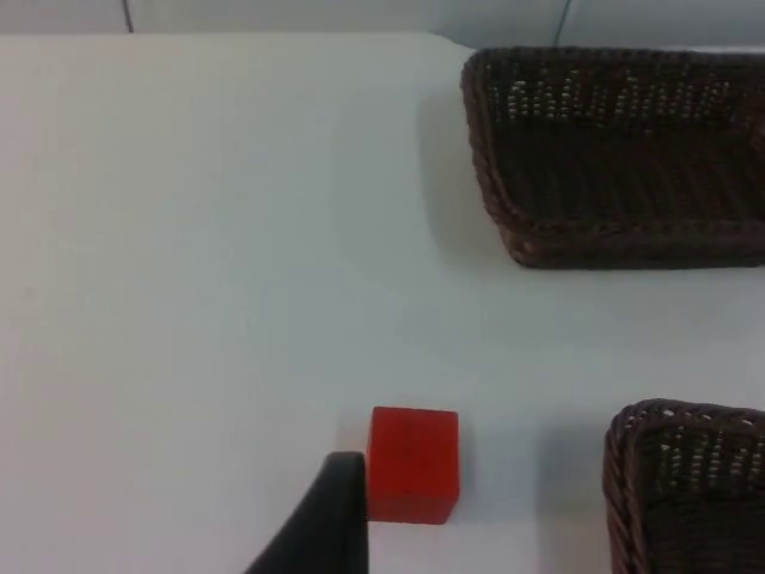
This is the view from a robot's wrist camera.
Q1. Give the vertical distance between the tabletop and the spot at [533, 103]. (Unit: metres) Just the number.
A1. 0.035

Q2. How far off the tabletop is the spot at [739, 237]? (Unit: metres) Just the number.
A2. 0.064

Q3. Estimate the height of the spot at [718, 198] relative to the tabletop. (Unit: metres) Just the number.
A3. 0.019

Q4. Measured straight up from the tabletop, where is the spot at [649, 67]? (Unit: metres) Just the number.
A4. 0.066

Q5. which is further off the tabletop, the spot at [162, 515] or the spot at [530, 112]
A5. spot at [530, 112]

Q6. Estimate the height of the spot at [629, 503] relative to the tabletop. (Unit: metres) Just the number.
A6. 0.063

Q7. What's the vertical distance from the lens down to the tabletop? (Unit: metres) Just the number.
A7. 0.415

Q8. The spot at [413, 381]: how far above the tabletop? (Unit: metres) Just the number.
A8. 0.000

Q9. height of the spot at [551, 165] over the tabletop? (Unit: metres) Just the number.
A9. 0.017

